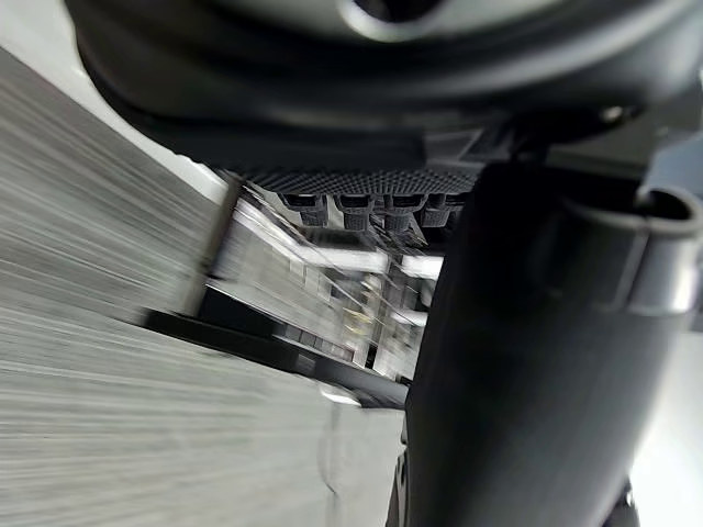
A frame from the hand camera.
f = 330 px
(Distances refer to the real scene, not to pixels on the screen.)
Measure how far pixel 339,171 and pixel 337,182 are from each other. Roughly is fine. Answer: They're about 2cm apart.
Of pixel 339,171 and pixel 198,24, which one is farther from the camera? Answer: Looks like pixel 339,171.
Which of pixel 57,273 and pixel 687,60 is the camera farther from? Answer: Pixel 57,273 is the farther one.
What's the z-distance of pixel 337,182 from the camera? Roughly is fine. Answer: Pixel 337,182 sits about 8cm away.
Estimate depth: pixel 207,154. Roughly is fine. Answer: It's roughly 6cm from the lens.
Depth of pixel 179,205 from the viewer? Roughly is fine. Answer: I'd say 79cm.
